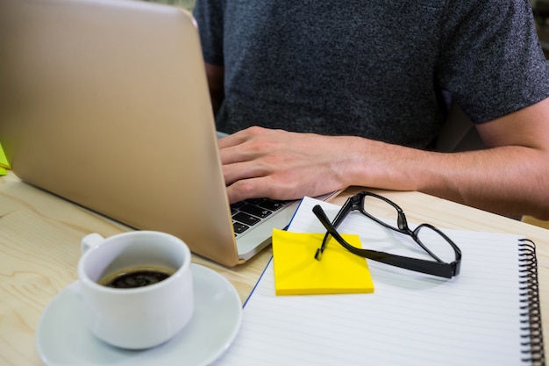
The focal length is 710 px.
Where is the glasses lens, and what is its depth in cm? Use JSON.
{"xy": [436, 243], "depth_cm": 64.6}
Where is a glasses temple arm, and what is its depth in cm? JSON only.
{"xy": [386, 255], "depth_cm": 60.7}
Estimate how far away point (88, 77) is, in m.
0.58
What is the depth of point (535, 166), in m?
0.83
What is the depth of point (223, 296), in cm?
55.7
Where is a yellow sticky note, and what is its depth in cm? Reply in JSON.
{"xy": [314, 270], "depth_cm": 60.2}
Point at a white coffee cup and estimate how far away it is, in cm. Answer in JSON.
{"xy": [136, 303], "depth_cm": 49.1}
